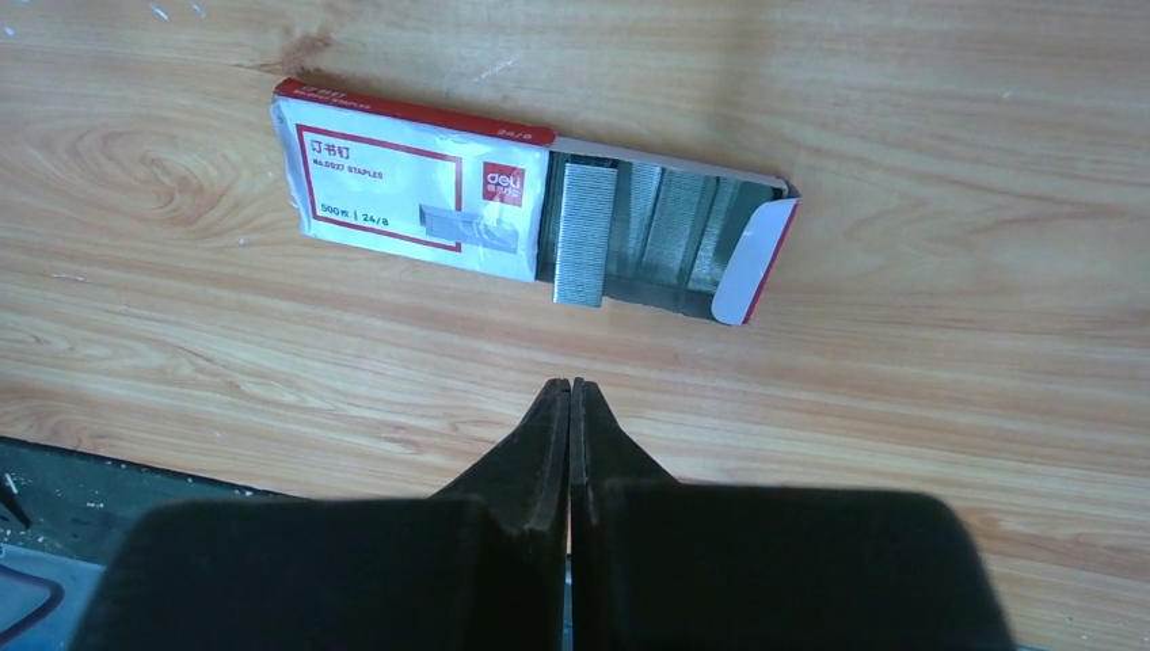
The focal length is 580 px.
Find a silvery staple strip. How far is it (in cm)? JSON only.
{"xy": [589, 179], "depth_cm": 13.6}
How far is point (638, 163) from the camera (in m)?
0.133
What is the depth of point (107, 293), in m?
0.211
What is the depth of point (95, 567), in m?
0.375
